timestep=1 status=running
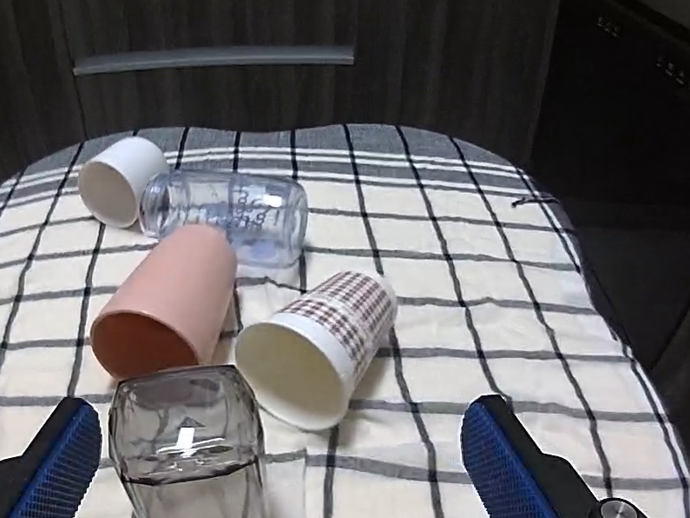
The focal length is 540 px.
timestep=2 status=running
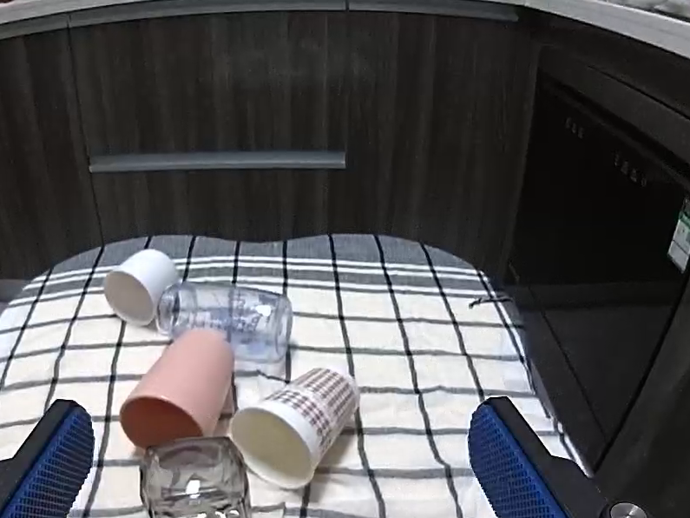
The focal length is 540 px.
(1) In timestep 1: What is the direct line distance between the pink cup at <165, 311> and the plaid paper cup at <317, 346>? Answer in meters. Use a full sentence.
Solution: Going straight from the pink cup at <165, 311> to the plaid paper cup at <317, 346> covers 0.089 meters.
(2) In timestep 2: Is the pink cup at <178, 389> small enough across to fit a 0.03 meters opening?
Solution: No
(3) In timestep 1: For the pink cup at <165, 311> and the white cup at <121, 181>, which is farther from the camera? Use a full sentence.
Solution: Seen from the camera, of the pink cup at <165, 311> and the white cup at <121, 181> the further one is the white cup.
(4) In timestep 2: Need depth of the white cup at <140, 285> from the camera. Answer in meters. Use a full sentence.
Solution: In camera coordinates, the white cup at <140, 285> has a depth of 0.549 meters.
